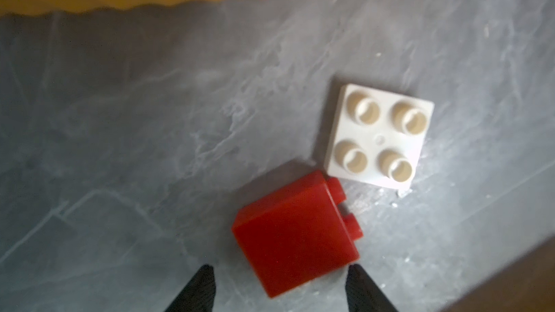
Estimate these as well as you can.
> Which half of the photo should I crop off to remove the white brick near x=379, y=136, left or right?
right
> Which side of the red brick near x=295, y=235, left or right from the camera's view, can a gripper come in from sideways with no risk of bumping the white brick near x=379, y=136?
left
